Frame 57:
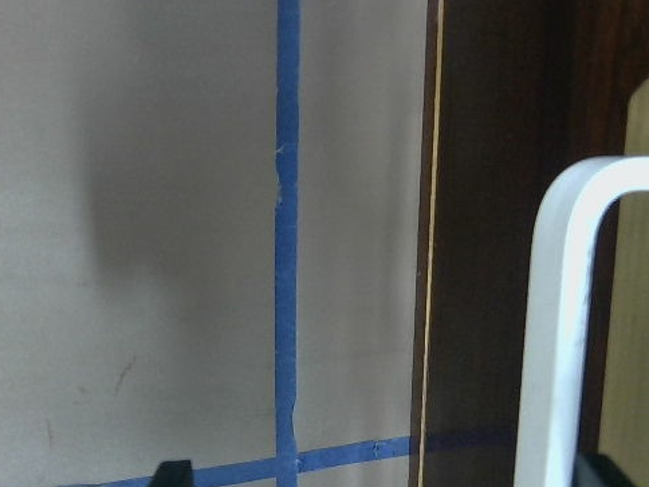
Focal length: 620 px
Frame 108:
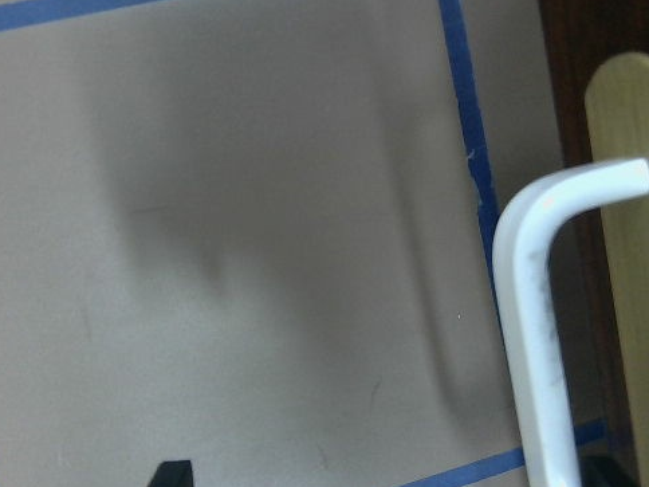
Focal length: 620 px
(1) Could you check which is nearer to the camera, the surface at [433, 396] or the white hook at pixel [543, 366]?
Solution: The white hook at pixel [543, 366], it seems.
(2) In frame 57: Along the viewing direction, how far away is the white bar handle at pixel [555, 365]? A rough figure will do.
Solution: Somewhere near 135 mm.
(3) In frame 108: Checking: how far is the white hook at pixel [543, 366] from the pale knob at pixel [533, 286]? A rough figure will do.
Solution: Best guess: 21 mm.
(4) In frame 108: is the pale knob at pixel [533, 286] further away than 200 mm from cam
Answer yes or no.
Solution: no
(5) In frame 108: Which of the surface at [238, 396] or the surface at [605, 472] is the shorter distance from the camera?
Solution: The surface at [605, 472] is nearer.
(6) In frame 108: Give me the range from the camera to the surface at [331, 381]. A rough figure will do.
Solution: I'd say 280 mm.
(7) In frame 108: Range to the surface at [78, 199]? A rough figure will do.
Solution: 256 mm.
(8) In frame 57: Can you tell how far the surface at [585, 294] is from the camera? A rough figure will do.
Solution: About 134 mm from the camera.
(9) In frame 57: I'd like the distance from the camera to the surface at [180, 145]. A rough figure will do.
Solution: About 257 mm from the camera.
